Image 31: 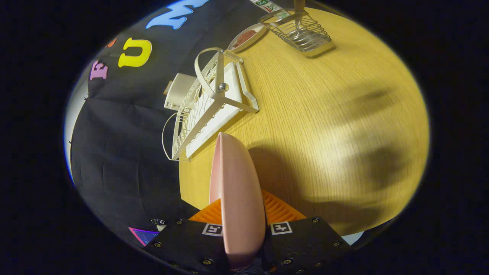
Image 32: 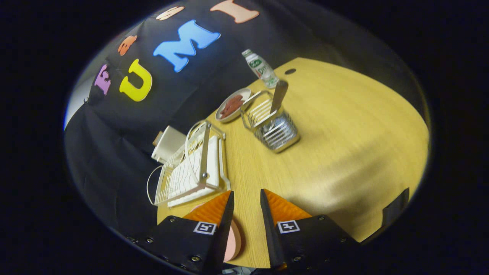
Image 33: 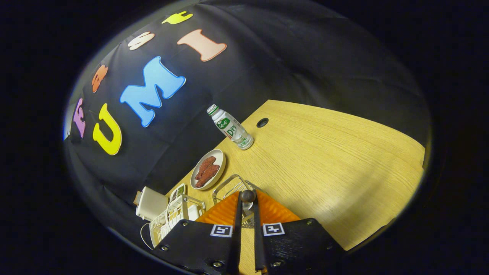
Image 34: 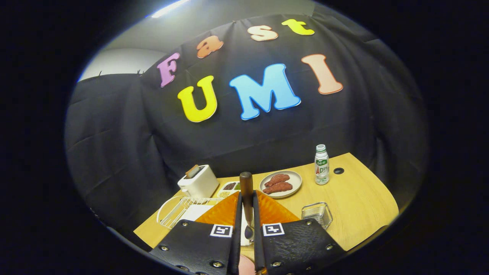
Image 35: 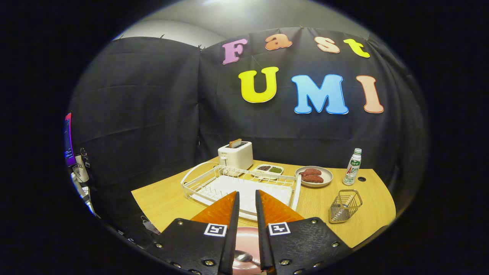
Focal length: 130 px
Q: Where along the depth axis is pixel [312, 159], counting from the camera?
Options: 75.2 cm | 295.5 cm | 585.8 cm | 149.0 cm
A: 75.2 cm
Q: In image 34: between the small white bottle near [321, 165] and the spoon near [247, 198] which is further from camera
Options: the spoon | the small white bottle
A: the small white bottle
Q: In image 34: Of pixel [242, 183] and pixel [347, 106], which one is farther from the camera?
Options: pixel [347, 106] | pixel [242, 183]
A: pixel [347, 106]
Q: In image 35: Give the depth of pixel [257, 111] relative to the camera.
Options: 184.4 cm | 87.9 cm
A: 87.9 cm
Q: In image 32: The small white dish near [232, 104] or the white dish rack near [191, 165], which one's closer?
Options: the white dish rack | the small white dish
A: the white dish rack
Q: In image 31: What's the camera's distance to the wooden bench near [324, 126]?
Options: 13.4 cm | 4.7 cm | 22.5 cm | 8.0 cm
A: 13.4 cm
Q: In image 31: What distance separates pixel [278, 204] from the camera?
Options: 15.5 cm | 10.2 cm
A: 10.2 cm
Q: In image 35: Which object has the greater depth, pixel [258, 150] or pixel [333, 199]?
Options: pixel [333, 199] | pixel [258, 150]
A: pixel [258, 150]
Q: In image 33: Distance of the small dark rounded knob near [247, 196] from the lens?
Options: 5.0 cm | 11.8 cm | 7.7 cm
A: 11.8 cm
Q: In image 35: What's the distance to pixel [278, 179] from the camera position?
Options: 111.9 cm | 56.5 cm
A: 56.5 cm
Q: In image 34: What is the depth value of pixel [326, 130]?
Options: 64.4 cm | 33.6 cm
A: 64.4 cm
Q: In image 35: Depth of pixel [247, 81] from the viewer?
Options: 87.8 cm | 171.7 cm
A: 87.8 cm
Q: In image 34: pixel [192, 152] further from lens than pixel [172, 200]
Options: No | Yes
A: Yes
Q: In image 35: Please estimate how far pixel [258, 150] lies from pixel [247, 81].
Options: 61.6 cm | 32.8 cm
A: 61.6 cm
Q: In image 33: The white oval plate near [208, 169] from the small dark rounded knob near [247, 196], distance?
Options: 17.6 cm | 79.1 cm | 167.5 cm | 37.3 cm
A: 37.3 cm
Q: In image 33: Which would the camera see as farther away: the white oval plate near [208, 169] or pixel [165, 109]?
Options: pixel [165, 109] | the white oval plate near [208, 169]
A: pixel [165, 109]
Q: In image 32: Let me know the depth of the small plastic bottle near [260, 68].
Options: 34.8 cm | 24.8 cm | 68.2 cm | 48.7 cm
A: 34.8 cm
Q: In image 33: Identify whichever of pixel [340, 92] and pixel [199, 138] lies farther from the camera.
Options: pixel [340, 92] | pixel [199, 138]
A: pixel [199, 138]
